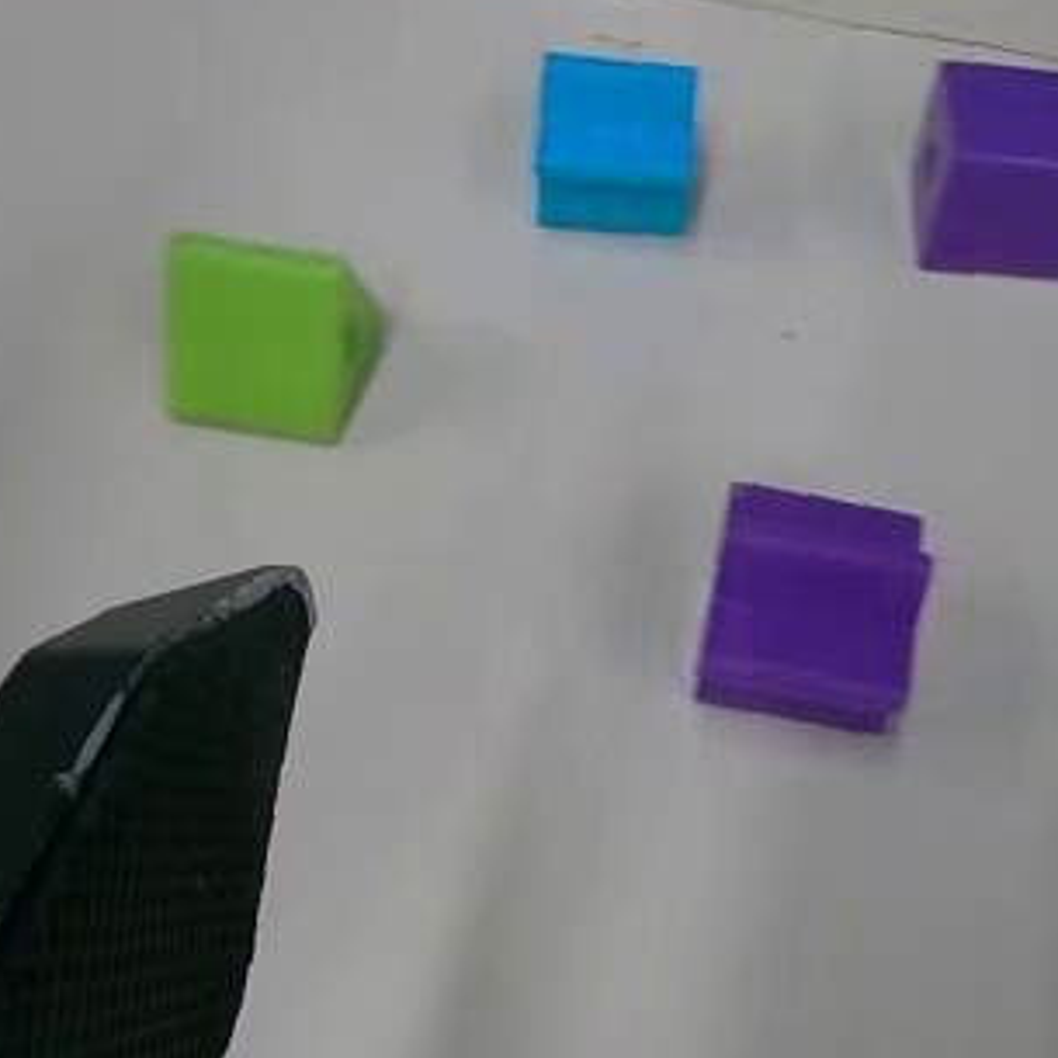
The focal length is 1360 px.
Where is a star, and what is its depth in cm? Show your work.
Location: (809, 605)
Opposite edges: (794, 721), (837, 499)
Size in the image = sqrt((837 - 794)^2 + (721 - 499)^2) = 226 px
Physical size: about 3.3 cm
Distance = focal length * physical size / size in the image = 1360 * 3.3 / 226 = 19.9 cm
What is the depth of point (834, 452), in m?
0.231
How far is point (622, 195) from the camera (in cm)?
25.6
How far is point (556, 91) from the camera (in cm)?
25.2
